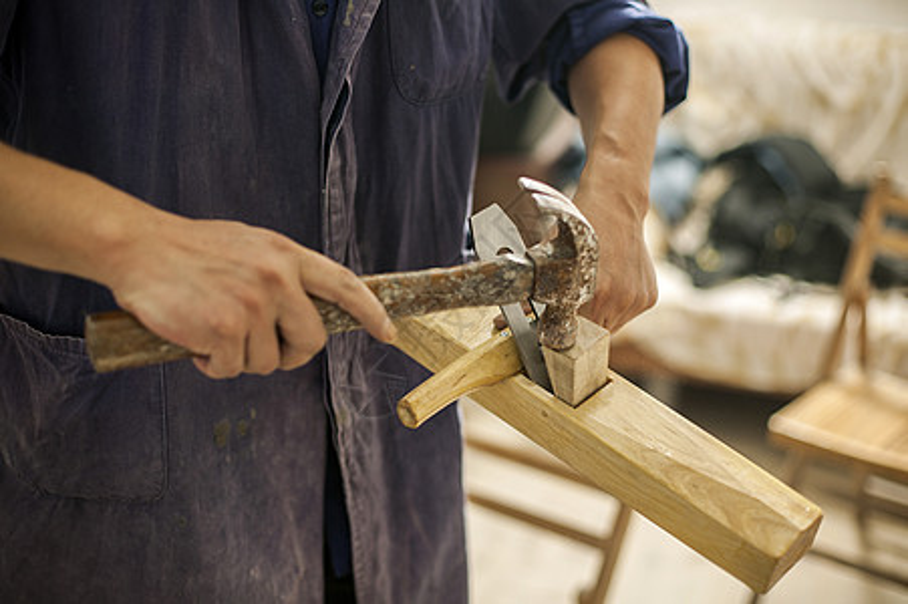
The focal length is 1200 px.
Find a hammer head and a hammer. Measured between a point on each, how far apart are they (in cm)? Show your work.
Hammer head: at (562, 264), depth ~ 68.6 cm
Hammer: at (423, 292), depth ~ 65.8 cm
Offset in the image plane ~ 8.0 cm
Depth offset = 68.6 - 65.8 = 2.8 cm
Distance = sqrt(offset in the image plane**2 + depth offset**2) = sqrt(8.0**2 + 2.8**2) = 8.5 cm
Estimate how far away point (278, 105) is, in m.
0.76
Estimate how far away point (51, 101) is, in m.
0.71
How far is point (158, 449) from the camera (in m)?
0.75
